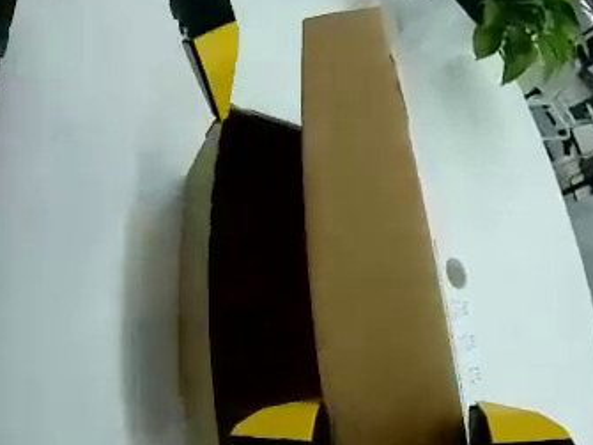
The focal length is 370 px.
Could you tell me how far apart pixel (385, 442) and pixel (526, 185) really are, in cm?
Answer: I get 75.6 centimetres.
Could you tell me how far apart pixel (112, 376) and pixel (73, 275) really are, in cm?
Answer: I get 7.2 centimetres.
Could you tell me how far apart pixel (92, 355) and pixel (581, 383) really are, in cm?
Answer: I get 78.6 centimetres.
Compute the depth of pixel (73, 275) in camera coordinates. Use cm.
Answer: Pixel (73, 275) sits about 22.5 centimetres away.
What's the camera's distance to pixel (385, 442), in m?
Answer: It's roughly 0.088 metres from the lens.
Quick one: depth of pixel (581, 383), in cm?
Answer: Estimated at 52.1 centimetres.
